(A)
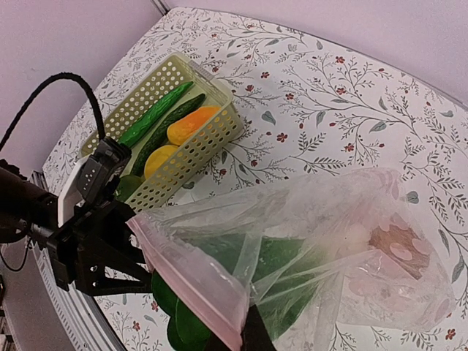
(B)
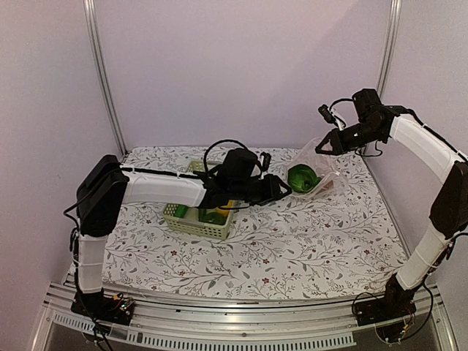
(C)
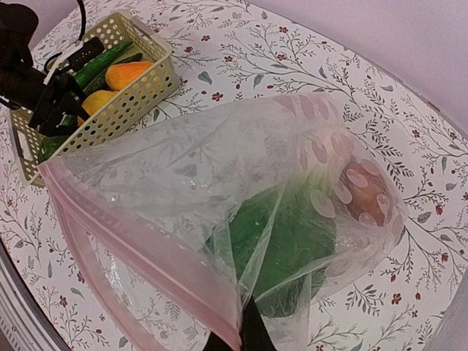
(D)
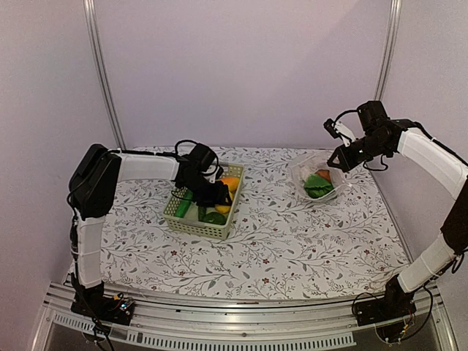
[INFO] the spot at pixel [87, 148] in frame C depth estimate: 313 mm
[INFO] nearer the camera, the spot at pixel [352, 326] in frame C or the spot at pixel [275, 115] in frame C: The spot at pixel [352, 326] in frame C
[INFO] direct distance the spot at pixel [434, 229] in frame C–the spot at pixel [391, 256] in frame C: 91 mm
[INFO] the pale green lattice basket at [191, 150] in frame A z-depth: 375 mm
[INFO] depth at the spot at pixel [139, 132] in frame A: 481 mm
